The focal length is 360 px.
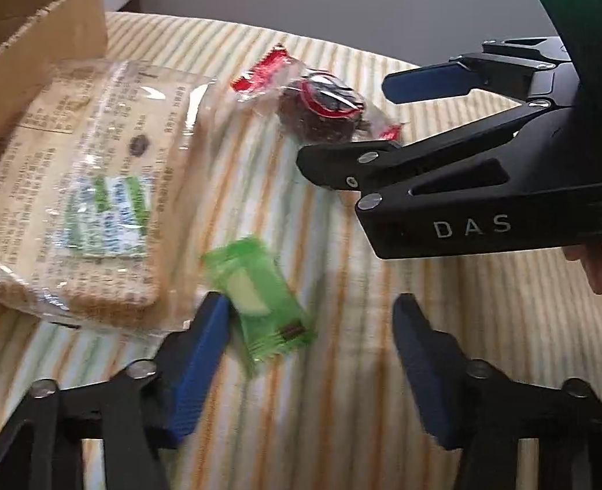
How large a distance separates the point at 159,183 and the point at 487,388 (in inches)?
4.25

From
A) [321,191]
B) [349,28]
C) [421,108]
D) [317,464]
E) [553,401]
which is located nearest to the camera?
[553,401]

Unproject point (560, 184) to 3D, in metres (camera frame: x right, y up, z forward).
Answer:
(0.062, 0.013, 0.068)

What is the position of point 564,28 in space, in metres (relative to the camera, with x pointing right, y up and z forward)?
(0.064, 0.050, 0.056)

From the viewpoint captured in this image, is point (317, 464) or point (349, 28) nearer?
point (317, 464)

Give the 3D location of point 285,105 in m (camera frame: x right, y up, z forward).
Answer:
(-0.007, 0.061, 0.148)

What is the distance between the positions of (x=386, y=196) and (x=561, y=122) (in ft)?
0.192

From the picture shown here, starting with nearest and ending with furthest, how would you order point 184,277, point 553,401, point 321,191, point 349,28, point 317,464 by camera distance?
point 553,401
point 317,464
point 184,277
point 321,191
point 349,28

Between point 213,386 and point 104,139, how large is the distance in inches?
3.50

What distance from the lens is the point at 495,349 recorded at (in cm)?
12.9

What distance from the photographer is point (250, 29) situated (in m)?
0.212

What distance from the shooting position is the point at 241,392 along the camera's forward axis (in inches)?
4.13

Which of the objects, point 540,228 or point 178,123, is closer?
point 540,228

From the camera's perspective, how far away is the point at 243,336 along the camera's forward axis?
11.5 centimetres

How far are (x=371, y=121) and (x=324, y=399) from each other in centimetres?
12.4

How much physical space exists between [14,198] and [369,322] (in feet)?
0.419

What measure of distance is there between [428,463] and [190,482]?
0.254ft

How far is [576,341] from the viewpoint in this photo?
0.137 meters

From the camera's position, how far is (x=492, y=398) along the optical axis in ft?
0.219

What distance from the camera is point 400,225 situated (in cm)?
9.7

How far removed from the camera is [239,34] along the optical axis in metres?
0.206

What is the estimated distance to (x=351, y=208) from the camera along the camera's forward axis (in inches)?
5.96

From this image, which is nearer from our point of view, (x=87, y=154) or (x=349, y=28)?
(x=87, y=154)
